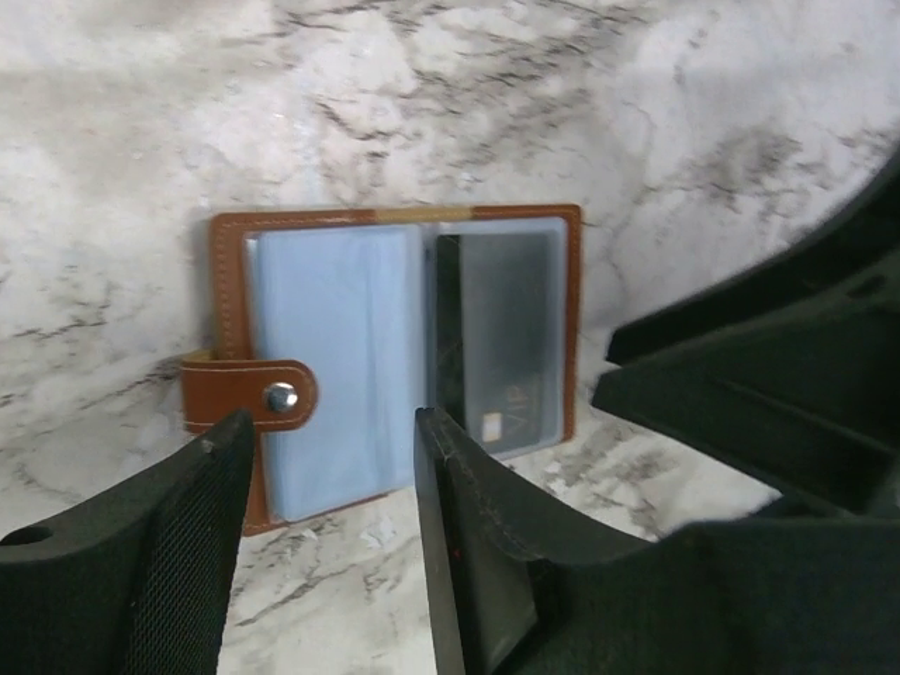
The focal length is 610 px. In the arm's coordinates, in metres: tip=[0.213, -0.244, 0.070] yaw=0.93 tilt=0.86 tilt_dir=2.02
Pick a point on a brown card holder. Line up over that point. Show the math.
Brown card holder: at (231, 378)
Where the gripper would land: (281, 394)
Error right in the image ≈ -0.014 m
Error up in the image ≈ 0.005 m
Image right, in the arm's axes = (cos(yaw), sin(yaw)) = (cos(0.93), sin(0.93)) = (0.598, 0.802)
Image up, in the arm's axes = (-sin(yaw), cos(yaw)) = (-0.802, 0.598)
Move = error right × image right + error up × image up = -0.014 × (0.598, 0.802) + 0.005 × (-0.802, 0.598) = (-0.012, -0.008) m
Goal = tip + move = (0.213, -0.244) + (-0.012, -0.008) = (0.201, -0.252) m
Length of the move = √((-0.012)² + (-0.008)²) = 0.014 m
Lined up before the move (within 0.02 m)? 0.014 < 0.02, so yes
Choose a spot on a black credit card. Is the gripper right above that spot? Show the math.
Black credit card: at (495, 287)
Where the gripper would land: (281, 394)
Error right in the image ≈ 0.091 m
Error up in the image ≈ 0.028 m
Image right, in the arm's axes = (cos(yaw), sin(yaw)) = (cos(0.93), sin(0.93)) = (0.598, 0.802)
Image up, in the arm's axes = (-sin(yaw), cos(yaw)) = (-0.802, 0.598)
Move = error right × image right + error up × image up = 0.091 × (0.598, 0.802) + 0.028 × (-0.802, 0.598) = (0.032, 0.090) m
Goal = tip + move = (0.213, -0.244) + (0.032, 0.090) = (0.245, -0.154) m
Length of the move = √(0.032² + 0.090²) = 0.096 m
Lined up (within 0.02 m)? 0.096 ≥ 0.02, so no
